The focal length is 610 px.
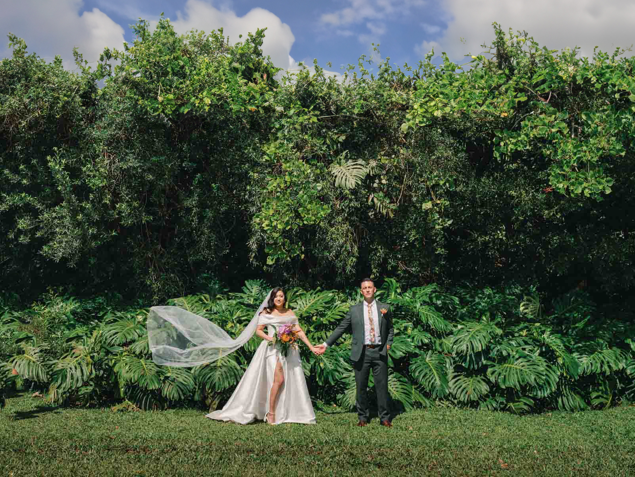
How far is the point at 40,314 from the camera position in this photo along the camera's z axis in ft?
31.8

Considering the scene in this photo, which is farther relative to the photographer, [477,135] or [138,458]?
[477,135]

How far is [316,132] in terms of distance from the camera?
9.49 meters

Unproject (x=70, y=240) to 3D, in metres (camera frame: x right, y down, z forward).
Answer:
(-3.90, 0.03, 9.64)

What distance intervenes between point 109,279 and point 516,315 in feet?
23.1

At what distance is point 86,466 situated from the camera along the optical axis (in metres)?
5.20

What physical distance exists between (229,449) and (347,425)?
176 centimetres

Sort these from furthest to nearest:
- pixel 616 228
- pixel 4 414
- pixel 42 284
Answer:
1. pixel 42 284
2. pixel 616 228
3. pixel 4 414

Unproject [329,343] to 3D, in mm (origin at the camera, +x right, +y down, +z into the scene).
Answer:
(141, 1258, 7272)

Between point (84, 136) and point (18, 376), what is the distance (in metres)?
3.98

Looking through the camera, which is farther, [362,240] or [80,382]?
[362,240]

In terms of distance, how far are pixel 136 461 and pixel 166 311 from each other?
2578mm

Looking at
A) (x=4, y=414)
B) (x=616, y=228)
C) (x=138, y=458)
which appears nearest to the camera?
(x=138, y=458)

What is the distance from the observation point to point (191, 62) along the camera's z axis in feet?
31.5

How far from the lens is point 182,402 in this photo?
800 cm

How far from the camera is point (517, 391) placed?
789 cm

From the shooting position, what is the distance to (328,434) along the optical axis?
6.43 meters

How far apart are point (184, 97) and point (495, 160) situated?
16.3 feet

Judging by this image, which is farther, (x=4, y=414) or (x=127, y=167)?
(x=127, y=167)

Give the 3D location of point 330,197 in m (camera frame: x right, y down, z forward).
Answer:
(0.21, -0.63, 9.44)

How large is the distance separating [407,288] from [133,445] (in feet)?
19.1

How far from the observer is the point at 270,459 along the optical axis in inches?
216

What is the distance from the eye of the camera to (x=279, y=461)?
17.8 feet
